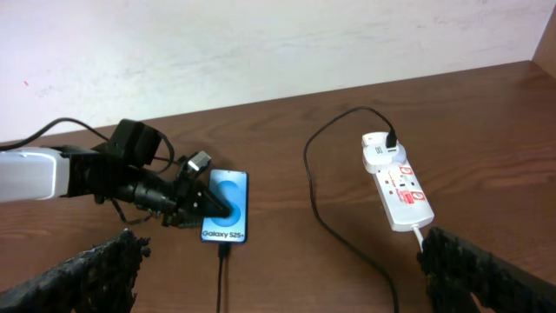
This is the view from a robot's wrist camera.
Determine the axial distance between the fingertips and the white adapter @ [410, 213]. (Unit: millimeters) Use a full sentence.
The remaining forward travel before the fingers are even with the white adapter @ [410, 213] is 280 millimeters.
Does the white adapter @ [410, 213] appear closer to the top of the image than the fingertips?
Yes.
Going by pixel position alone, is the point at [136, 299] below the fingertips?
Yes.
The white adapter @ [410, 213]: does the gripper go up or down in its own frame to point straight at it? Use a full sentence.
In the gripper frame, pointing straight at the white adapter @ [410, 213] requires the gripper to move down.
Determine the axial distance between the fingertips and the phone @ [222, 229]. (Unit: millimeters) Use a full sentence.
The remaining forward travel before the fingers are even with the phone @ [222, 229] is 316 millimeters.
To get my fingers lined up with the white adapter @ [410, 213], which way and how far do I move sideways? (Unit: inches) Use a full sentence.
With respect to the gripper tips, the lateral displacement of the white adapter @ [410, 213] is 8.0 inches to the right.
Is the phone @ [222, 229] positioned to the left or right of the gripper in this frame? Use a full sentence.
The phone @ [222, 229] is positioned to the gripper's left.
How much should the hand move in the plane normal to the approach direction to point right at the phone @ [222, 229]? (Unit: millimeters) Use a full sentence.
Aligning the claw with the phone @ [222, 229] in the tool frame takes 92 millimeters to the left and 247 millimeters down.
